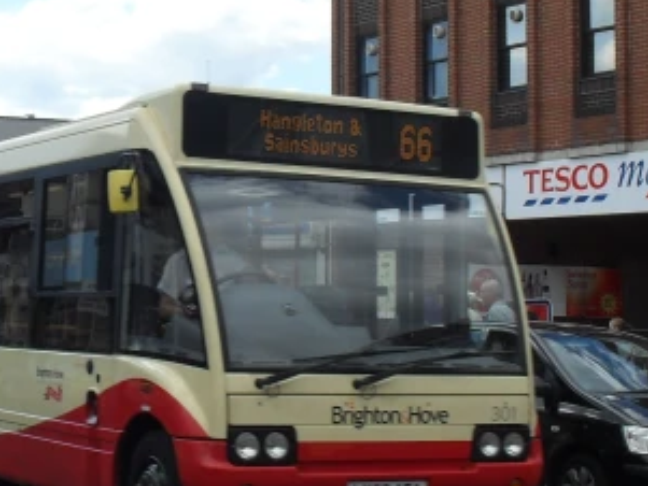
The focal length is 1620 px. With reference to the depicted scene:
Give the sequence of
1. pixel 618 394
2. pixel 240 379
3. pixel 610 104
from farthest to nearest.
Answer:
pixel 610 104, pixel 618 394, pixel 240 379

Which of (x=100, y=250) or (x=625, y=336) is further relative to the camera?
(x=625, y=336)

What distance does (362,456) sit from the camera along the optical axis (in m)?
9.43

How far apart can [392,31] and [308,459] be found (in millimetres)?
24284

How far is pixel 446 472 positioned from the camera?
31.9ft

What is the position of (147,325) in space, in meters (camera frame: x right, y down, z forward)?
(-1.07, 0.50, 9.77)

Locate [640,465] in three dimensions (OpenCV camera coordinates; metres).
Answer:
(2.23, 1.58, 11.50)

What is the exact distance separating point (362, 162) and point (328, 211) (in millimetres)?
504

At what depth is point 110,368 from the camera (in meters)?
10.1

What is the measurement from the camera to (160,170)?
9.62m

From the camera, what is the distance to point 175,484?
30.8ft

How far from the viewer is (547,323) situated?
43.6 feet

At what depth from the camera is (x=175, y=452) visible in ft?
30.6

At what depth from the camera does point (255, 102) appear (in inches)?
390

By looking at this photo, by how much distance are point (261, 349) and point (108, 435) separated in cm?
147

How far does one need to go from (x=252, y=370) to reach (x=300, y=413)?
0.39m

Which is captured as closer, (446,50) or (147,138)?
(147,138)

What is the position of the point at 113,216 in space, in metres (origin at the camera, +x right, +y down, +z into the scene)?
(-1.34, -0.17, 10.26)

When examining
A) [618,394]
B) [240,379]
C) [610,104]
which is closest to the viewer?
[240,379]

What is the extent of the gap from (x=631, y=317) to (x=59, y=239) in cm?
2235

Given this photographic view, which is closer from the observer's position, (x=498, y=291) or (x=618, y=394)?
(x=498, y=291)

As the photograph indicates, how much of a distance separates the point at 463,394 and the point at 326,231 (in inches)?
51.2

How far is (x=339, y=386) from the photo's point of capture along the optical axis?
30.8 feet
